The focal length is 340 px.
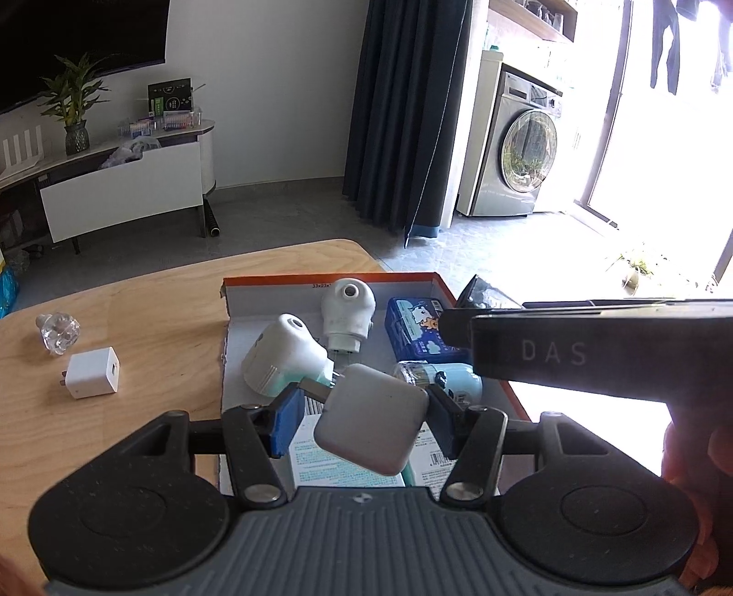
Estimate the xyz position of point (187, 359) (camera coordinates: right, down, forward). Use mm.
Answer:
(-165, 42, 287)

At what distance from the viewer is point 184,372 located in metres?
0.28

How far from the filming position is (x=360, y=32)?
3.880ft

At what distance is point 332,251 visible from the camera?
0.47 meters

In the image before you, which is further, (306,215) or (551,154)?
(551,154)

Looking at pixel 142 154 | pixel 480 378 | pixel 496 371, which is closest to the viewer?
pixel 496 371

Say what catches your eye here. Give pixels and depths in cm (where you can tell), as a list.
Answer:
- glass bottle (57, 333)
- white charger (372, 420): 12.5 cm
- table (151, 321): 31.8 cm
- small white plug (92, 372): 22.4 cm
- box (257, 287): 32.2 cm

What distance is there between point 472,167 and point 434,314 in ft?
4.74

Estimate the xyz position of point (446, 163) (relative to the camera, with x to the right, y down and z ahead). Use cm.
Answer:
(29.7, -54.9, 114.5)

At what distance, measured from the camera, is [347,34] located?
1171 mm

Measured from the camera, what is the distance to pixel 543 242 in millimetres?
1620

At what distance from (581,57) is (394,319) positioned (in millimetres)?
2746

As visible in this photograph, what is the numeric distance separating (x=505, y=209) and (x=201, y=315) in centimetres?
178.3

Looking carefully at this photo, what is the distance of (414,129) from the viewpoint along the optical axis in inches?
43.28

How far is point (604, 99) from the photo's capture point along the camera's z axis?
163.4cm

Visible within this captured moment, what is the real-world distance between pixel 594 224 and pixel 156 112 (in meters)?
2.69

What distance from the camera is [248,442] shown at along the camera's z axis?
79mm
